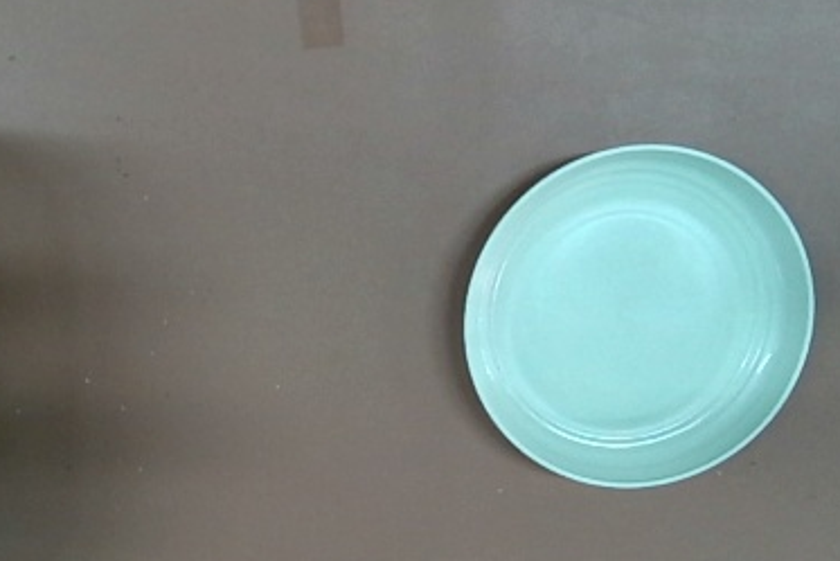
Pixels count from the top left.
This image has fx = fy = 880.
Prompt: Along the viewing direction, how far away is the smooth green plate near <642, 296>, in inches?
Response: It's 19.9 in away.

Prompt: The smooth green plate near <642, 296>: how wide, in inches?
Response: Approximately 7.8 in.

